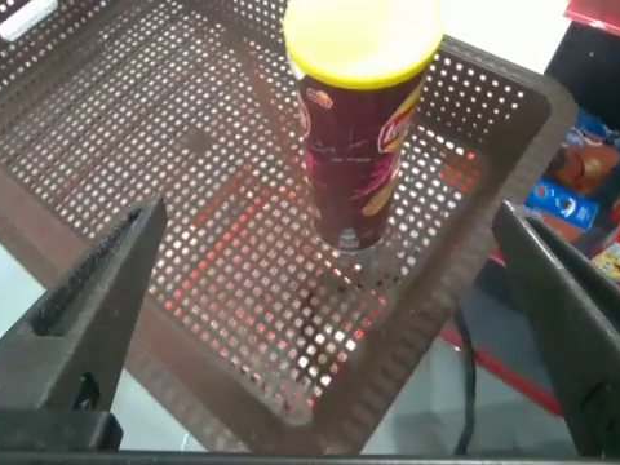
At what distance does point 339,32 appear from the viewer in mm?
197

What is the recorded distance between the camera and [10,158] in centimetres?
45.2

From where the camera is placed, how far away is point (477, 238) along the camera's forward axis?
0.293 m

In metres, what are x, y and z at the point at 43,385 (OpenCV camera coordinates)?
(-0.044, 0.025, 0.067)

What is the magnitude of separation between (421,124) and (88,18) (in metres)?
0.432

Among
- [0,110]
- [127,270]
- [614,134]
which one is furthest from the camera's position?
[614,134]

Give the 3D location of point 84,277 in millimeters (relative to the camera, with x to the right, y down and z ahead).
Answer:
(-50, 10, 93)

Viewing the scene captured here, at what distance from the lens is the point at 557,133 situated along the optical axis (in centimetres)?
32.0

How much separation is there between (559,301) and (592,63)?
639 mm

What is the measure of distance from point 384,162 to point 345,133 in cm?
3.8

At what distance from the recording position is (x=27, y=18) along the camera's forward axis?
480 millimetres

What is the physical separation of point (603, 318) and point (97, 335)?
0.332 ft

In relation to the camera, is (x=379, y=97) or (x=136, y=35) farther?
(x=136, y=35)

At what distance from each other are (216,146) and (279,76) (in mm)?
105

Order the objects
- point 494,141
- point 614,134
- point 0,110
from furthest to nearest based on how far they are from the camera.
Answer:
point 614,134 → point 0,110 → point 494,141

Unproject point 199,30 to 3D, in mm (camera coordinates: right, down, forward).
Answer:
(-132, -242, 503)

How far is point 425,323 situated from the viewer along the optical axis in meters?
0.271

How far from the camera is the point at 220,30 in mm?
499

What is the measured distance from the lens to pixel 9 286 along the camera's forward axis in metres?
1.312

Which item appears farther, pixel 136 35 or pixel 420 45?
pixel 136 35

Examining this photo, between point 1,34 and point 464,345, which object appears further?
point 464,345

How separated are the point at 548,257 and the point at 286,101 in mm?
388

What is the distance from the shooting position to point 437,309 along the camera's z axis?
0.273m
